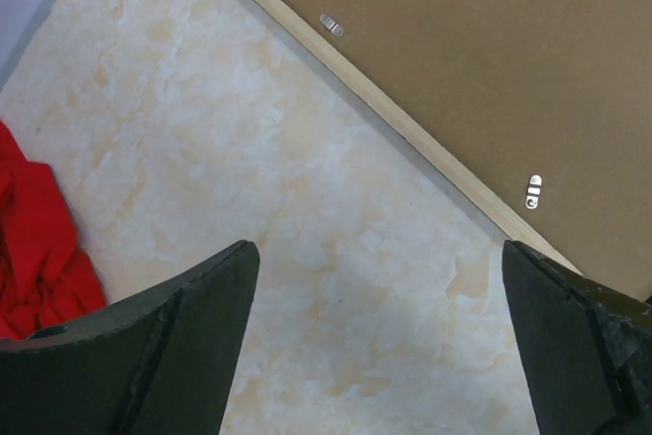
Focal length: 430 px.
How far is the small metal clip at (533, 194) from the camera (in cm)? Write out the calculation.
Physical span ~ 2.5 cm
Endpoints: (531, 209), (536, 174)
Apparent span = sqrt((536 - 531)**2 + (209 - 174)**2) = 35 px
Distance from the camera = focal length * physical span / apparent span = 430 * 2.5 / 35 = 30.7 cm
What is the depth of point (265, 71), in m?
0.356
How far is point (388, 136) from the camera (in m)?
0.331
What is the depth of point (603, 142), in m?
0.289
